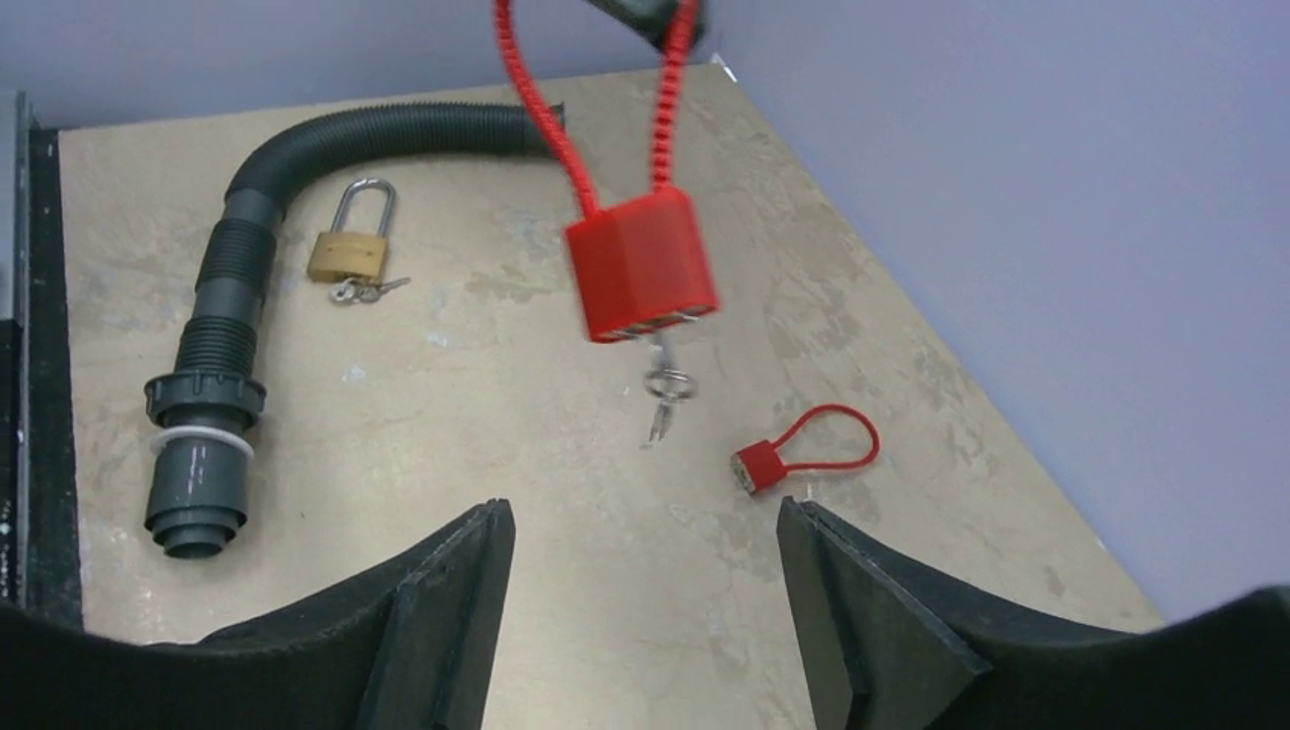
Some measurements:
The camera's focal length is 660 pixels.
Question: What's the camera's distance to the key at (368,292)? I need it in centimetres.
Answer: 55.5 cm

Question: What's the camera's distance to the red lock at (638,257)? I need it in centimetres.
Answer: 16.1 cm

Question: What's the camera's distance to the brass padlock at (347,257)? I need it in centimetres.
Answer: 55.4 cm

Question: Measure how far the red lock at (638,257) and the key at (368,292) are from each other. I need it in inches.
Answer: 18.2 in

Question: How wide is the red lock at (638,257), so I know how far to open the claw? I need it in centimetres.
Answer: 3.3 cm

